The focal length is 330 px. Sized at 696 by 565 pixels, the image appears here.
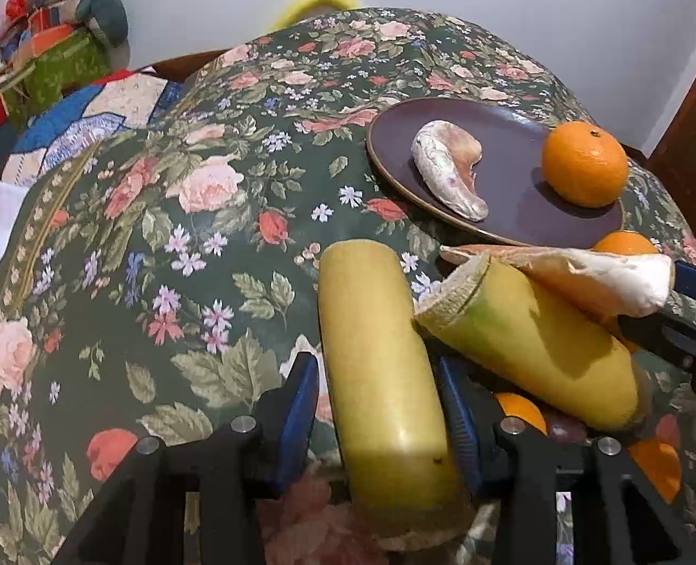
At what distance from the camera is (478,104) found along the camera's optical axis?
0.255m

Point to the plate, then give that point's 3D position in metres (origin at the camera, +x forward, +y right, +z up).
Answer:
(508, 145), at (0.234, 0.130, 0.113)

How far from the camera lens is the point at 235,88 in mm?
349

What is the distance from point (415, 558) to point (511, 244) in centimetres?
14.2

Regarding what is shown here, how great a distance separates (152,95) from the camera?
60.5 cm

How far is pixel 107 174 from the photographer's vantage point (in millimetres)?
210

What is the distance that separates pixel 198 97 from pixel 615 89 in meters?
2.048

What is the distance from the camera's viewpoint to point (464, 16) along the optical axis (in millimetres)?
1005

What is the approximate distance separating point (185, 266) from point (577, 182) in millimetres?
230

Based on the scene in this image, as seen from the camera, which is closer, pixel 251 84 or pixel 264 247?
pixel 264 247

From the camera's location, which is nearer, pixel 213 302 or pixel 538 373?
pixel 538 373

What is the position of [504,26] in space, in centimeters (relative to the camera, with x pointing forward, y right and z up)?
(102.1, 65.2, 112.6)

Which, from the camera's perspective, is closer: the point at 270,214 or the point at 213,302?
the point at 213,302

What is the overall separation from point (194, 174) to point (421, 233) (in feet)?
0.438

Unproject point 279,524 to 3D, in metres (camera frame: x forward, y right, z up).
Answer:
(0.082, -0.023, -0.074)

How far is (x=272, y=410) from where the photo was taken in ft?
0.277

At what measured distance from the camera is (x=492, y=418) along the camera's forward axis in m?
0.076

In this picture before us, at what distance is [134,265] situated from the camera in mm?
133
